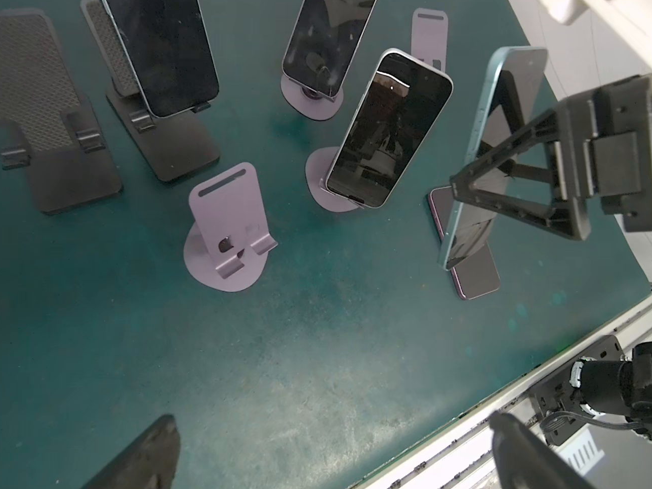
Which way and how far, horizontally and vertically, to line the fingers up with the teal phone seen at (505, 90)? Give it in centimetres. -> Move the gripper 10.7 centimeters to the right and 7.4 centimeters up.
Moving forward 40 centimeters along where it's aimed, does the hand stay short of the teal phone seen at (505, 90)? Yes or no? -> No
What lateral offset separates the purple-edged phone seen at (476, 277) from the gripper's fingertips? Give it in centimetres. -> About 19.8 centimeters to the right, I think.
